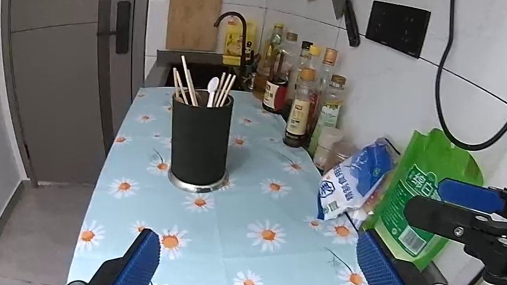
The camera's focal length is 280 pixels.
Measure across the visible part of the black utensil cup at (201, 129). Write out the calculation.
Physical span ≈ 19.2 cm
Edge pixels: (198, 192), (203, 90)
Span in pixels = √((203 - 198)² + (192 - 90)²) = 102 px
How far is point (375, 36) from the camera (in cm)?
51.9
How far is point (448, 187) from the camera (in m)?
0.20
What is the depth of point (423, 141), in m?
0.38
